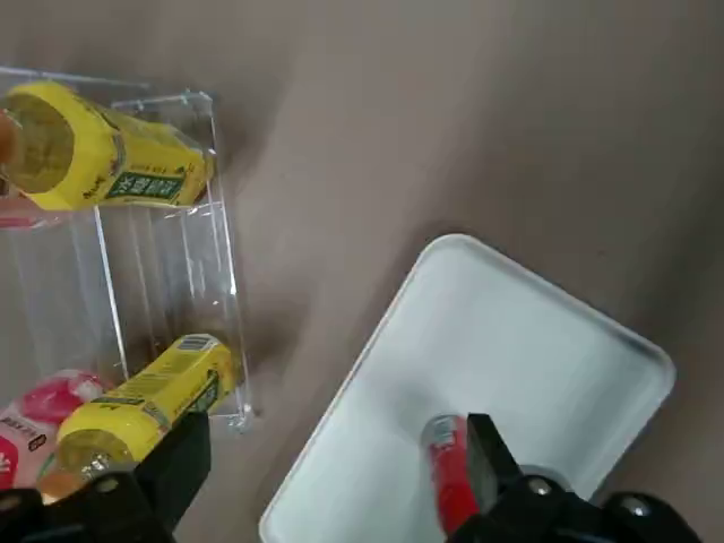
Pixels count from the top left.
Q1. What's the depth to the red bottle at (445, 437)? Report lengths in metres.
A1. 0.394

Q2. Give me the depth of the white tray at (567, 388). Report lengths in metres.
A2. 0.422

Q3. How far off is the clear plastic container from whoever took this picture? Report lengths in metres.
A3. 0.427

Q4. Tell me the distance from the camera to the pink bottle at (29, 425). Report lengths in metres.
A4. 0.284

